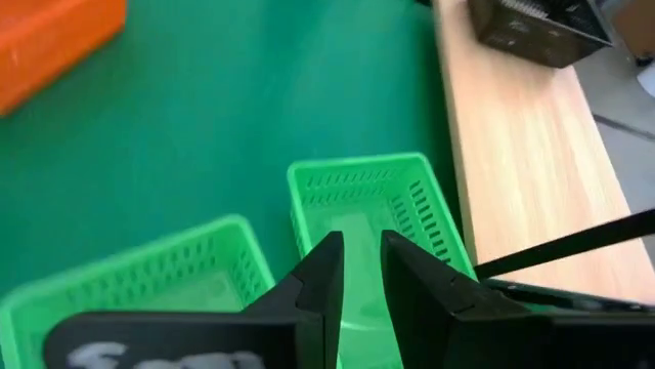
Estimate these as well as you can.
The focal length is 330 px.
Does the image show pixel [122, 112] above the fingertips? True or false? True.
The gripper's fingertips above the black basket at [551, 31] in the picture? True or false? False.
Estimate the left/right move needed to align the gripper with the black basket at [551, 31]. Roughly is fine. From here, 22 cm to the right.
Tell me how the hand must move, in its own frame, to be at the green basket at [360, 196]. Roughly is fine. Go 2 cm to the right, 5 cm down and 16 cm forward.
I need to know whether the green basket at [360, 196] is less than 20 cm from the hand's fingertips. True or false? True.
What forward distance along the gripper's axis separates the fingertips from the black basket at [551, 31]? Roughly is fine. 29 cm ahead.
